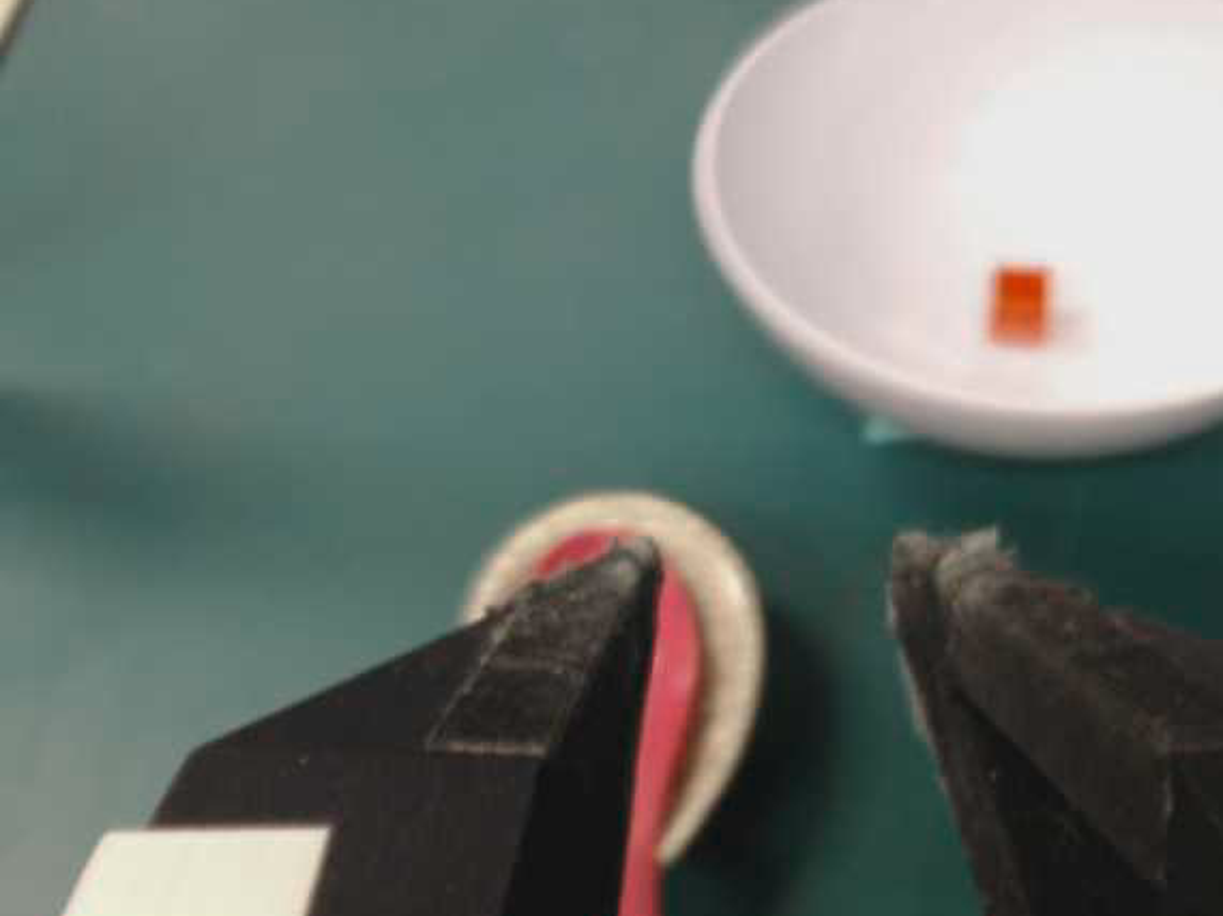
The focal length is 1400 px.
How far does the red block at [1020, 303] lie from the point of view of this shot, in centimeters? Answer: Somewhere near 34.1 centimeters.
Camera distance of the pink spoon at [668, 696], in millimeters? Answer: Estimated at 291 millimeters.
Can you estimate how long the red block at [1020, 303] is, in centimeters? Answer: It's about 1.9 centimeters long.
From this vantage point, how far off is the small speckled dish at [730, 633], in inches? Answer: The depth is 11.6 inches.
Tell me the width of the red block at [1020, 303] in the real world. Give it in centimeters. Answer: 1.3 centimeters or so.
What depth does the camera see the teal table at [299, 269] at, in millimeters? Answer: The camera is 404 millimeters from the teal table at [299, 269].
